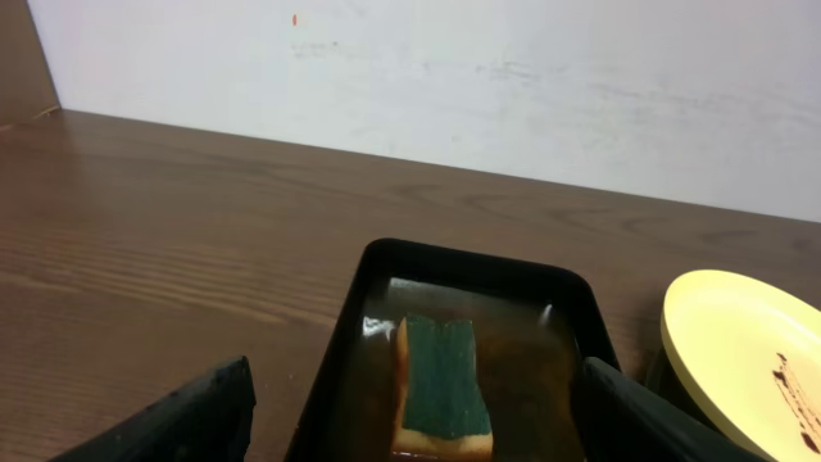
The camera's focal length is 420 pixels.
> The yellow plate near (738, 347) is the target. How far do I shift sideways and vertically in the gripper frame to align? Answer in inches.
Right 10.1 inches and down 6.0 inches
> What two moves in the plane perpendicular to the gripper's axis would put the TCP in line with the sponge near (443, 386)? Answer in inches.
Right 0.7 inches and down 4.7 inches
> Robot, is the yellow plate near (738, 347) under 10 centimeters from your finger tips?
No
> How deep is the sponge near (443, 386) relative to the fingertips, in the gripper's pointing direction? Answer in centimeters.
Approximately 11.0 centimeters
